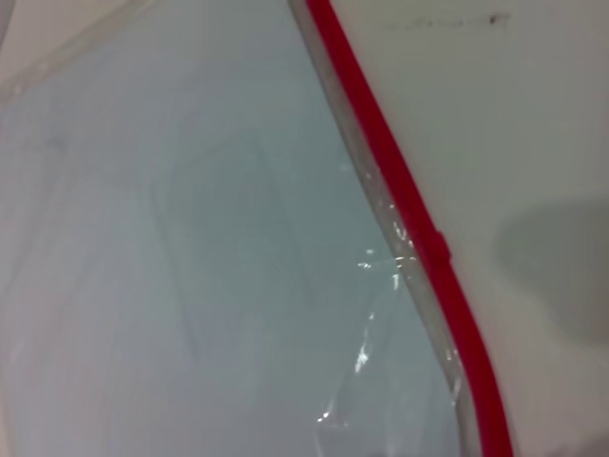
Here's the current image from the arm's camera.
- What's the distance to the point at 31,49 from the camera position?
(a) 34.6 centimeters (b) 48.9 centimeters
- a
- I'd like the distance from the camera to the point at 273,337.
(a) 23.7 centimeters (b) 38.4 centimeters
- a
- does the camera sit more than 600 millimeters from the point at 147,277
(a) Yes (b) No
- b
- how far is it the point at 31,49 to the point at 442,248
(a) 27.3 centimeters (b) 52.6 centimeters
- a
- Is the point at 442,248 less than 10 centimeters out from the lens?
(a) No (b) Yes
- a
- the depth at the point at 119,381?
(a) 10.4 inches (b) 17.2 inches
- a
